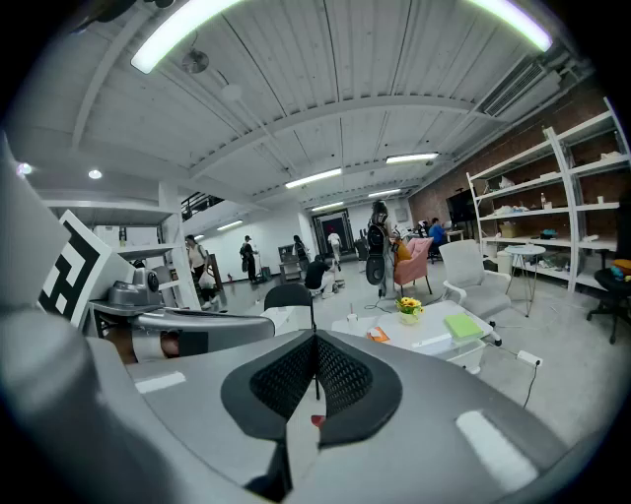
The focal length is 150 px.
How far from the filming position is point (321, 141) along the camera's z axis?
2283mm

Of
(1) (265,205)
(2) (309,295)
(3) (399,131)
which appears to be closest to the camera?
(2) (309,295)

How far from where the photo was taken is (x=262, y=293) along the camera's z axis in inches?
150.78

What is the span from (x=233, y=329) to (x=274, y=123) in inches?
97.16

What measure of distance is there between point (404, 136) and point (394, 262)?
2570 millimetres

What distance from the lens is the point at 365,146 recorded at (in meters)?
2.58

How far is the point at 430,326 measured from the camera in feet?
2.50

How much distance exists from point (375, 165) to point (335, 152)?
1.25 metres

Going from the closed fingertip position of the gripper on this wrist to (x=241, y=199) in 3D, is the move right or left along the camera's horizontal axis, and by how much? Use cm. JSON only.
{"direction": "left", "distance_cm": 193.7}

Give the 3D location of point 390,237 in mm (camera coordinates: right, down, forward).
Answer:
(1122, -290, 2081)

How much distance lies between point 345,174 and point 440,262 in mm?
3475

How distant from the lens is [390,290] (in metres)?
2.20

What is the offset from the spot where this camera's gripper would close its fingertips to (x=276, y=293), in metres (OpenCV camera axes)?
(-0.335, 0.269, 1.156)

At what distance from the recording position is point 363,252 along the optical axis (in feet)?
13.56

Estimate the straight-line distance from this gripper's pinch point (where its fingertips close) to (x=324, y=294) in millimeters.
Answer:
3168

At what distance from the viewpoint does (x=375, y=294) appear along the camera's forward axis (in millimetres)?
2563

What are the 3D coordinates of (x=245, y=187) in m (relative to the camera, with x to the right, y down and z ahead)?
(-1.774, -1.776, 3.396)

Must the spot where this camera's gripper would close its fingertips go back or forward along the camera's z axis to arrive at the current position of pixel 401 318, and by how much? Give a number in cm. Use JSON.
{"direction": "forward", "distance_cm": 79.6}

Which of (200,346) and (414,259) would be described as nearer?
(200,346)

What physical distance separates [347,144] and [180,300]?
386.6cm

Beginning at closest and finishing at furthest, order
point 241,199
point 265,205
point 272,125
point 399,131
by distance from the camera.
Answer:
1. point 272,125
2. point 399,131
3. point 241,199
4. point 265,205

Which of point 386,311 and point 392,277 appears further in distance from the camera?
point 392,277

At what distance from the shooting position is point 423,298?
1.89 m

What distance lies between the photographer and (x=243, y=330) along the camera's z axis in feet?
0.34

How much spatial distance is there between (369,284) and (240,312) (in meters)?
2.83

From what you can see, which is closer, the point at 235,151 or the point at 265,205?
the point at 235,151

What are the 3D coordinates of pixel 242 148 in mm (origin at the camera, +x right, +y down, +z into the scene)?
(-1068, -1585, 1752)
